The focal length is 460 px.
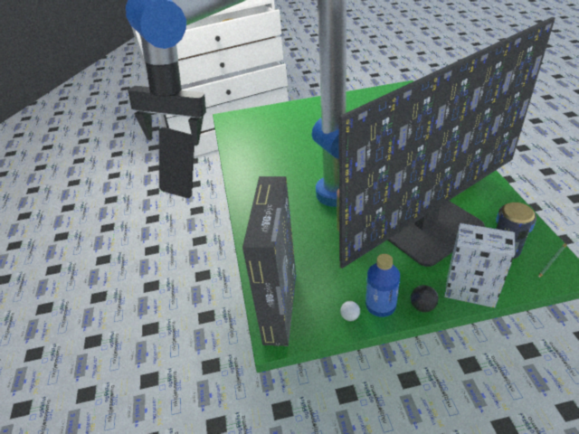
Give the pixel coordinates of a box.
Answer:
(270,259)

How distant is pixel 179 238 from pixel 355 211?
1.38 m

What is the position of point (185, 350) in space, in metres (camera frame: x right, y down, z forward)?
(-0.377, 0.485, 1.683)

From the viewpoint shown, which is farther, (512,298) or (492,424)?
(492,424)

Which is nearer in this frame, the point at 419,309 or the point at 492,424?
the point at 419,309

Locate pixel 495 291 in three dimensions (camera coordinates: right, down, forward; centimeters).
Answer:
(41.6, 15.1, 93.6)

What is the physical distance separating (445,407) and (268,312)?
0.90m

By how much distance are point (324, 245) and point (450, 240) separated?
30.2cm

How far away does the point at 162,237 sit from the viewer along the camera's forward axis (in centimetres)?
213.7

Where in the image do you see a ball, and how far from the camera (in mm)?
[350, 311], 945 mm

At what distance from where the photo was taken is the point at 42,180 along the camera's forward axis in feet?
8.37

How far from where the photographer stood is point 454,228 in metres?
1.13

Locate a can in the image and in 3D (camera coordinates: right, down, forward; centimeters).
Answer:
[517,223], at (48.4, 1.4, 98.4)

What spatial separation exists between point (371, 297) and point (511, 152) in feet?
1.88

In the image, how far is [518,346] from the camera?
159.4cm

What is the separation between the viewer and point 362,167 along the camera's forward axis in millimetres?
840

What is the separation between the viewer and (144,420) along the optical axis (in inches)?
59.07

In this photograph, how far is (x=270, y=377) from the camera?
157.9 centimetres

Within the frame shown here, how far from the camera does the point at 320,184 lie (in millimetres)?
1259

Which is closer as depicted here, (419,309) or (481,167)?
(419,309)
